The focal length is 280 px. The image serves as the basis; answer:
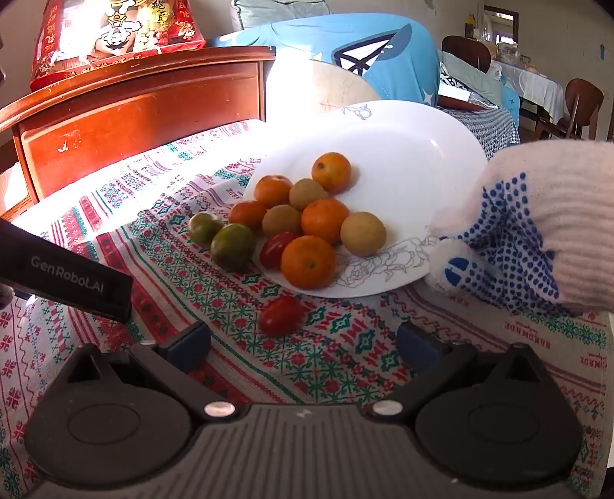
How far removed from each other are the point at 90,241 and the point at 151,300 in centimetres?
11.7

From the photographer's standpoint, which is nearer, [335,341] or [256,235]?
[335,341]

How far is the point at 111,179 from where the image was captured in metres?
0.320

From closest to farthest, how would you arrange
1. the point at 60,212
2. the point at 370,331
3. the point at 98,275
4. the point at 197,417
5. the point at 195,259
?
1. the point at 197,417
2. the point at 98,275
3. the point at 370,331
4. the point at 195,259
5. the point at 60,212

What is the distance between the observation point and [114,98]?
0.981 ft

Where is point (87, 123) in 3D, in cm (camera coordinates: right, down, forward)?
(-30.6, -19.1, 28.7)

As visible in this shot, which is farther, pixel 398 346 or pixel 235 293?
pixel 235 293

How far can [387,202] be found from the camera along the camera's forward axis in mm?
186

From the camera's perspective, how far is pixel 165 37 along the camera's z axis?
0.422 m

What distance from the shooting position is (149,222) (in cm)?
24.5

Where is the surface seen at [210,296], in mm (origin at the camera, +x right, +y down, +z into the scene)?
(-60, 25, 178)

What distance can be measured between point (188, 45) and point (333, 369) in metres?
0.685

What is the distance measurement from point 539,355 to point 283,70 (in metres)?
0.559

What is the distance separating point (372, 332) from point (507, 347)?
9.1cm

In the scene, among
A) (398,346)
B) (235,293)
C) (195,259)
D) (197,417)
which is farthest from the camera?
(195,259)

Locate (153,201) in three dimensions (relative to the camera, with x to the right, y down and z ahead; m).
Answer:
(-0.160, -0.060, 0.274)

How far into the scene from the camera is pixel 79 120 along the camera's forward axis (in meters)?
0.274

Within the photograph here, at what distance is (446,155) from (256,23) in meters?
0.714

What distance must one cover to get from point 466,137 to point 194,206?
242 mm

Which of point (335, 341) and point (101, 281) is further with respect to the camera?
point (335, 341)

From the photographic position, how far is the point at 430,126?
0.632ft

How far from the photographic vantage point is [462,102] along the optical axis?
66.9cm

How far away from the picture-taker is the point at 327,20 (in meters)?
0.348
